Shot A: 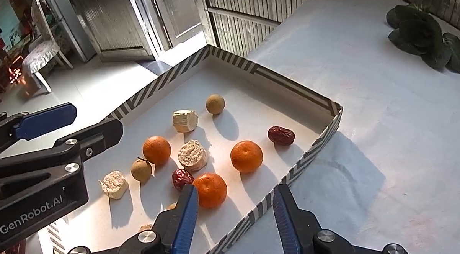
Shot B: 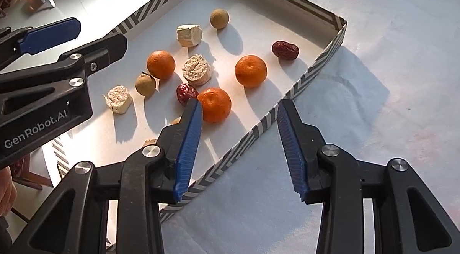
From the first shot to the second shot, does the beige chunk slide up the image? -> Yes.
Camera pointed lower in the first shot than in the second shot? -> No.
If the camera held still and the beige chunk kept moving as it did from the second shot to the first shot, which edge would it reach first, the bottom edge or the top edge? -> The bottom edge.
